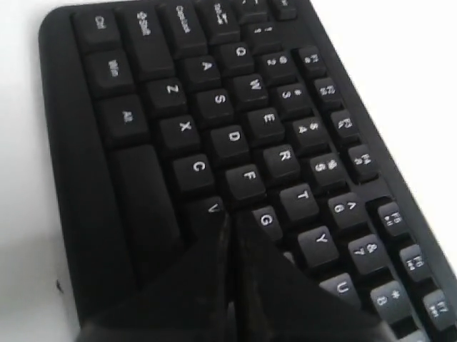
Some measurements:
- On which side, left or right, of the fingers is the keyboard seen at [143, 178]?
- Going by the photo, left.
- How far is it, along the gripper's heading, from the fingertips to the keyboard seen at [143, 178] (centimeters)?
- 2.4 centimeters or so.
